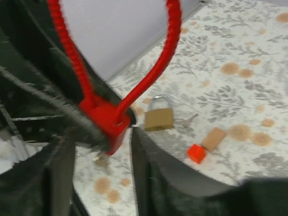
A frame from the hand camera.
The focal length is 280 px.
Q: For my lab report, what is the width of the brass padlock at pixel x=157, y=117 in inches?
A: 2.6
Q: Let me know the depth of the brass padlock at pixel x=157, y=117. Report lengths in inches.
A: 24.9
